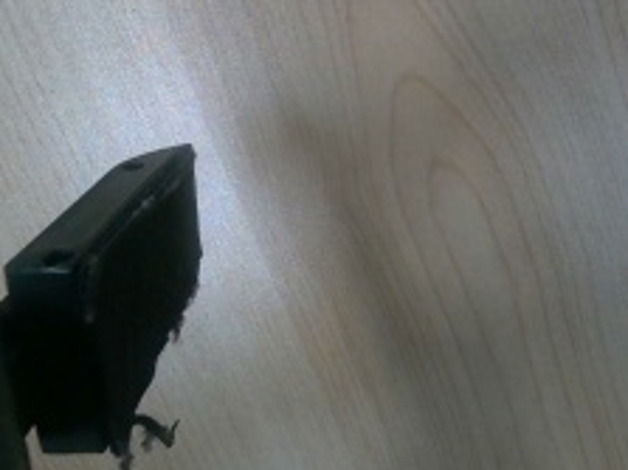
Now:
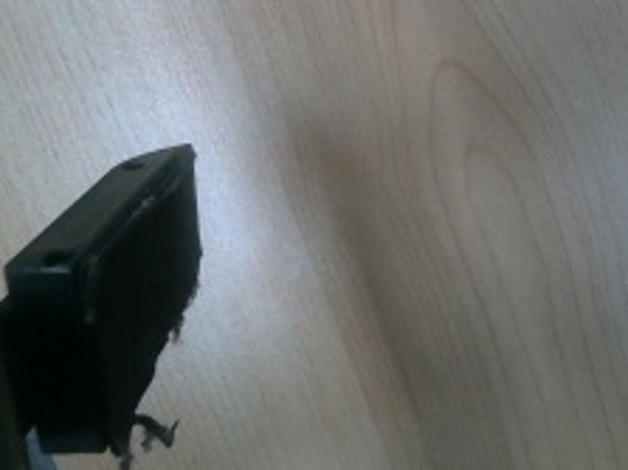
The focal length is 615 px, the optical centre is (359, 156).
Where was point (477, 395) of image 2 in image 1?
[447, 410]
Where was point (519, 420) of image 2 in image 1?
[490, 434]
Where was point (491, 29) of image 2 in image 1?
[452, 40]
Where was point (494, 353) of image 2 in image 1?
[463, 368]
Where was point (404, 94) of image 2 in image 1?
[363, 110]
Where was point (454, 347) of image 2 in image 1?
[423, 364]
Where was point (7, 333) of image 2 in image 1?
on the gripper
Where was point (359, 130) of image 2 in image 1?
[318, 148]
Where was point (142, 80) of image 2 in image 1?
[92, 102]
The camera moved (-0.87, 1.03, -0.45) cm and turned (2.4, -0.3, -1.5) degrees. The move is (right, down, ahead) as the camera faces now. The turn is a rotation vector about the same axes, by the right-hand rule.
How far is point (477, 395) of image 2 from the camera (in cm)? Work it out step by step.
Match in image 1: (447, 410)
Lens distortion: small
With the camera's turn undone = (447, 410) rotated by (-2.4, 0.3, 1.5) degrees = (445, 443)
Parallax in y = 443 - 395 = 48 px
Pixels from centre = 443 - 156 = 287 px
Depth = (focal length · move down - pixels from centre · move ahead) / parallax = (615 · 1.03 - 287 · (-0.45)) / 48 = (633.45 - (-129.15)) / 48 = 762.6 / 48 = 15.9 cm
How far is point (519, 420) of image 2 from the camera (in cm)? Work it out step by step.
Match in image 1: (490, 434)
Lens distortion: small
With the camera's turn undone = (490, 434) rotated by (-2.4, 0.3, 1.5) degrees = (488, 469)
Parallax in y = 469 - 420 = 49 px
Pixels from centre = 469 - 156 = 313 px
Depth = (focal length · move down - pixels from centre · move ahead) / parallax = (615 · 1.03 - 313 · (-0.45)) / 49 = (633.45 - (-140.85)) / 49 = 774.3 / 49 = 15.8 cm
